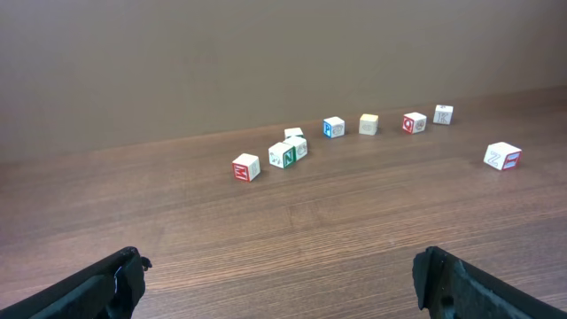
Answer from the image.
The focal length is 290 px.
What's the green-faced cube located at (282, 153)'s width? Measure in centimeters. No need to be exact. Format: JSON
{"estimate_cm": 4}
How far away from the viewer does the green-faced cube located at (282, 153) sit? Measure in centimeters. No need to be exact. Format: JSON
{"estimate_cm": 46}
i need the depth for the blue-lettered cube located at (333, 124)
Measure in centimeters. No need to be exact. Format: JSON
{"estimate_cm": 54}
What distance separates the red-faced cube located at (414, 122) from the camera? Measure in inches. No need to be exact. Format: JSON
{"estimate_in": 21}
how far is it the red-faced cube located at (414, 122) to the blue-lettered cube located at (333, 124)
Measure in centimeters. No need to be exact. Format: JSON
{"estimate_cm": 15}
